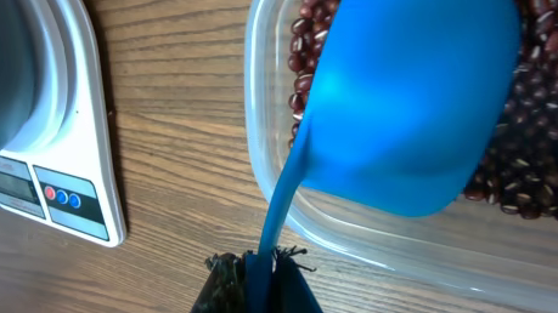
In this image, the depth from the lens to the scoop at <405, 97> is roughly 11cm.
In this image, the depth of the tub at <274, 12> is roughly 13cm.
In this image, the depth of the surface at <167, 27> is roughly 23cm.
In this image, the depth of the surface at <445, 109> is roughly 11cm.
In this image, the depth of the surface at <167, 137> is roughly 26cm.
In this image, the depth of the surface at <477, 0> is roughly 12cm.
